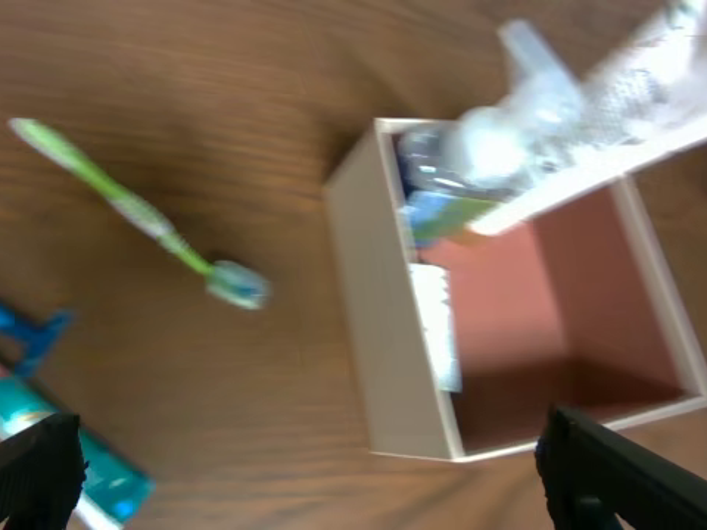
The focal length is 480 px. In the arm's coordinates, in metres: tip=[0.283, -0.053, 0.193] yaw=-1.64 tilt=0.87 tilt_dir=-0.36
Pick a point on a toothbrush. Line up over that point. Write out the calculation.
Toothbrush: pixel (233, 281)
Spot straight below the gripper: (185, 441)
Offset right in the image ≈ 0.019 m
Offset up in the image ≈ 0.093 m
Image right, in the arm's axes = (cos(yaw), sin(yaw)) = (cos(-1.64), sin(-1.64)) = (-0.069, -0.998)
Image up, in the arm's axes = (-sin(yaw), cos(yaw)) = (0.998, -0.069)
Move = offset right × image right + offset up × image up = 0.019 × (-0.069, -0.998) + 0.093 × (0.998, -0.069) = (0.092, -0.025) m
New position = tip + move = (0.283, -0.053) + (0.092, -0.025) = (0.375, -0.078) m
Distance to move = √(0.092² + (-0.025)²) = 0.095 m
Lined up already (within 0.02 m)? 0.095 ≥ 0.02, so no
